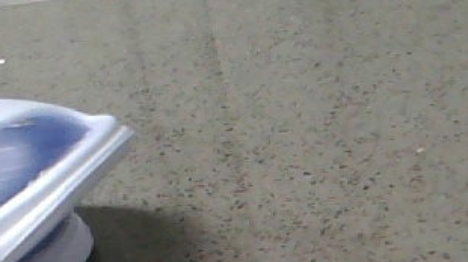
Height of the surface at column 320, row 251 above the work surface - 0 millimetres
